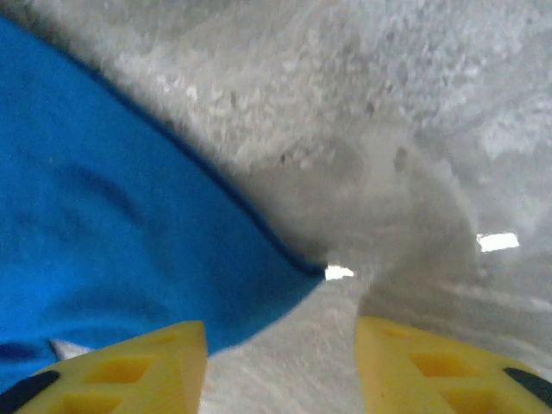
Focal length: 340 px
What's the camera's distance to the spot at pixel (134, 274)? about 10.3 centimetres
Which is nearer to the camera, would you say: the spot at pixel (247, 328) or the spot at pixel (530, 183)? the spot at pixel (530, 183)
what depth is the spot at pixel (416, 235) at about 8.0 centimetres
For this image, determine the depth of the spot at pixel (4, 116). about 9.3 centimetres
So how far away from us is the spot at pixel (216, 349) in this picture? about 10.9 centimetres
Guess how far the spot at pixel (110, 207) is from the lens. about 9.5 centimetres
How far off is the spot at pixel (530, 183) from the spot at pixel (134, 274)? about 10.5 centimetres
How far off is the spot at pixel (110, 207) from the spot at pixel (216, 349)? about 5.6 centimetres
